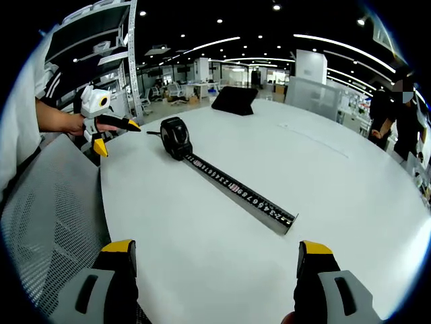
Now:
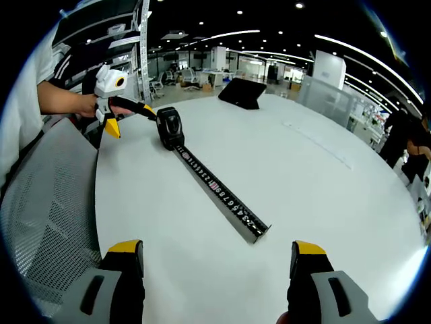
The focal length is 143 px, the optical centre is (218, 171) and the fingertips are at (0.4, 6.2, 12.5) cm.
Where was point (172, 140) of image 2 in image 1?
[181, 149]
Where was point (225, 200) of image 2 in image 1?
[249, 200]
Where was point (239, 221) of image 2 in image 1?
[267, 216]
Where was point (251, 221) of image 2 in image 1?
[278, 214]
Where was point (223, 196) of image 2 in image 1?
[246, 196]
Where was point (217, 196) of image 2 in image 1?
[241, 196]
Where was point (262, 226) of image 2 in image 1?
[289, 217]
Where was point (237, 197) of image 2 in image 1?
[260, 195]
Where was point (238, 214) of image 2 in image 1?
[265, 210]
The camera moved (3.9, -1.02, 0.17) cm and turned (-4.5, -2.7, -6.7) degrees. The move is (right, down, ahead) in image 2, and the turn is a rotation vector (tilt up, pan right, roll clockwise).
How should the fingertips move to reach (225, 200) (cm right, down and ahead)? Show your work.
In image 1: (249, 200)
Lens distortion: small
Corrected for the turn = (249, 200) rotated by (4.5, 2.7, 6.7) degrees = (253, 193)
Parallax in x = 253 - 225 = 28 px
Pixels from centre = 253 - 218 = 35 px
Depth = (focal length * move right - pixels from centre * move ahead) / parallax = (143 * 3.9 - 35 * 0.17) / 28 = (557.7 - 5.95) / 28 = 551.75 / 28 = 19.7 cm
Right of the camera ≈ 1.0 cm
Down from the camera ≈ 4.2 cm
From the fingertips = (right, down, depth) - fingertips = (1.0, 4.2, 19.7) - (0.4, 6.2, 12.5) = (0.6, -2.0, 7.2) cm
Between the fingers? no
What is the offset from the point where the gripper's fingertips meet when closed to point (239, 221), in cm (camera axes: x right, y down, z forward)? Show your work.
In image 1: (267, 216)
Lens distortion: too large to triangulate
Estimated depth ≈ 17.2 cm
Right of the camera ≈ 2.7 cm
Down from the camera ≈ 6.3 cm
From the fingertips = (right, down, depth) - fingertips = (2.7, 6.3, 17.2) - (0.4, 6.2, 12.5) = (2.3, 0.1, 4.7) cm
Between the fingers? no
